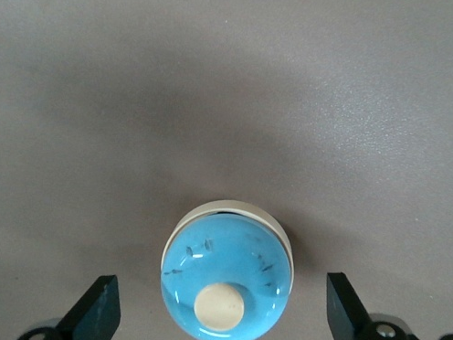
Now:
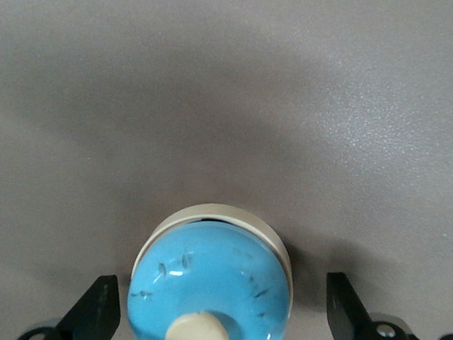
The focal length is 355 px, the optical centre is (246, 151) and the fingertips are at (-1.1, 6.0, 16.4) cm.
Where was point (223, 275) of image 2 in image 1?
[237, 255]
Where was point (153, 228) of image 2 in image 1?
[178, 218]
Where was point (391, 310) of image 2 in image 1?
[375, 284]
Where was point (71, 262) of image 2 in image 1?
[103, 244]
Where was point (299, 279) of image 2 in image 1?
[297, 255]
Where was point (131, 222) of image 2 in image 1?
[154, 211]
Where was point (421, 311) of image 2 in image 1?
[400, 283]
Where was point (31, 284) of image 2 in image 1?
[69, 263]
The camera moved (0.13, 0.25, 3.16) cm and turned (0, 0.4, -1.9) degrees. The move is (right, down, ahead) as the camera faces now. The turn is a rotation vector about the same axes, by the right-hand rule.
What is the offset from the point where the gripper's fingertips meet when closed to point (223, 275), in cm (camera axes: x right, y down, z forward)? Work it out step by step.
Same point in image 1: (237, 255)
Lens distortion: small
With the camera's turn undone = (237, 255) rotated by (0, -0.4, 1.9) degrees = (231, 255)
Parallax in y = 255 - 275 = -20 px
Pixels from centre = 255 - 151 = 104 px
Depth = (focal length · move down - pixels from centre · move ahead) / parallax = (355 · 0.25 - 104 · 3.16) / (-20) = (88.75 - 328.64) / (-20) = -239.89 / (-20) = 12.0 cm
Right of the camera = (x - centre x) · depth / focal length = (223 - 246) · 12.0 / 355 = -0.8 cm
Down from the camera = (y - centre y) · depth / focal length = (275 - 151) · 12.0 / 355 = 4.2 cm
From the fingertips = (right, down, depth) - fingertips = (-0.8, 4.2, 12.0) - (-1.1, 6.0, 16.4) = (0.3, -1.8, -4.4) cm
Would closing now pinch that exact spot? no
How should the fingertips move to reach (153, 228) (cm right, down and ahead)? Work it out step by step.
Same point in image 1: (178, 218)
Lens distortion: small
With the camera's turn undone = (178, 218) rotated by (0, -0.4, 1.9) degrees = (173, 216)
Parallax in x = 173 - 153 = 20 px
Pixels from centre = 173 - 246 = -73 px
Depth = (focal length · move right - pixels from centre · move ahead) / parallax = (355 · 0.13 - (-73) · 3.16) / 20 = (46.15 - (-230.68)) / 20 = 276.83 / 20 = 13.8 cm
Right of the camera = (x - centre x) · depth / focal length = (153 - 246) · 13.8 / 355 = -3.6 cm
Down from the camera = (y - centre y) · depth / focal length = (228 - 151) · 13.8 / 355 = 3.0 cm
From the fingertips = (right, down, depth) - fingertips = (-3.6, 3.0, 13.8) - (-1.1, 6.0, 16.4) = (-2.5, -3.0, -2.6) cm
Would closing now pinch that exact spot? no
